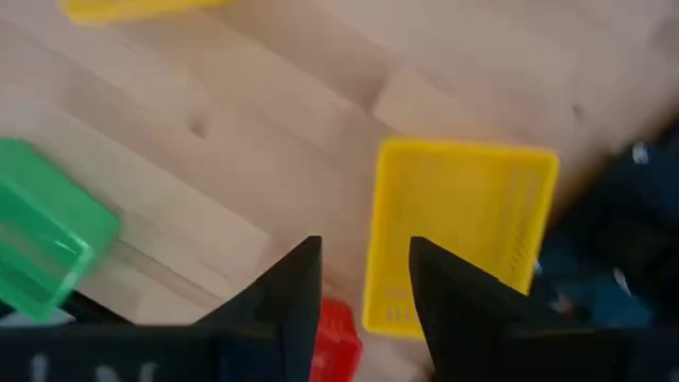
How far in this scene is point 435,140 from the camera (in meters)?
0.275

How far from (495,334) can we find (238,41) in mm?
277

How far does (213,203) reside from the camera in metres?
0.323

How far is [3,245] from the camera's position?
0.336 metres

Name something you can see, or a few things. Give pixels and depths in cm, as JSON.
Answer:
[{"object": "yellow basket", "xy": [458, 227], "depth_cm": 29.4}]

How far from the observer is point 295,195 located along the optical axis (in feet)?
1.013

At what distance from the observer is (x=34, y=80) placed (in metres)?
0.309

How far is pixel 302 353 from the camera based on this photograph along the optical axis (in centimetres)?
7.4

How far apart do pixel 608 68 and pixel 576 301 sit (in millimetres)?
181

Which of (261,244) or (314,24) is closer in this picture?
(314,24)

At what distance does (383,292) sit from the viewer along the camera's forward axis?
0.987 feet

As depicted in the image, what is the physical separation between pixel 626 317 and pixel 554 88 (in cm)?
19.1

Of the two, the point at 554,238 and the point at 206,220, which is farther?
the point at 206,220

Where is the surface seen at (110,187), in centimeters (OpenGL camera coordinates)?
(-22.5, 0.2, -33.5)

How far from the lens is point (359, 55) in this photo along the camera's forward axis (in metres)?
0.263

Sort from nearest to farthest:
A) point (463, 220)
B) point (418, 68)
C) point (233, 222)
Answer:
1. point (418, 68)
2. point (463, 220)
3. point (233, 222)

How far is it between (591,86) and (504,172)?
8.4 cm

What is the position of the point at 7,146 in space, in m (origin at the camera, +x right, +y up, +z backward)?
(-0.299, 0.039, -0.307)
